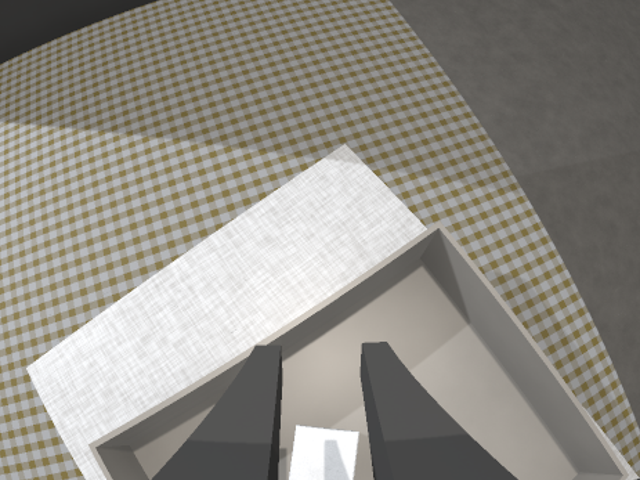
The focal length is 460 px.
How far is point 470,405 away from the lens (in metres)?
0.282

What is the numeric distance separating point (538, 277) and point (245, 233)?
0.224 m

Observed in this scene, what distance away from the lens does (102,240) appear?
32.7cm

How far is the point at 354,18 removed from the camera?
0.424m

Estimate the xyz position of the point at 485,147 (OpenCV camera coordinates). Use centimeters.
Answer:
(14.1, -7.7, 36.6)

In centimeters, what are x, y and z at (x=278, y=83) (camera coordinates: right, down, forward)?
(-3.6, -13.8, 38.7)

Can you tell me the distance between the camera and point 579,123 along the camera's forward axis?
1400 millimetres

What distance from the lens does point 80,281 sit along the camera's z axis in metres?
0.314

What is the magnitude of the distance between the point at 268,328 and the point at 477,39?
160.2 centimetres

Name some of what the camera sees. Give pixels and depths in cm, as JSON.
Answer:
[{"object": "block", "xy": [324, 458], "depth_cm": 23.6}, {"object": "bin", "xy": [441, 353], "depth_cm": 29.6}]

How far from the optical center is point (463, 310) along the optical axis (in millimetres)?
303

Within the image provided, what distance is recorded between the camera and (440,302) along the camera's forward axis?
309 mm

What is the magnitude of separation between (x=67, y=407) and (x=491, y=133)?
1.388 m

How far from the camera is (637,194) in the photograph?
1.299 m
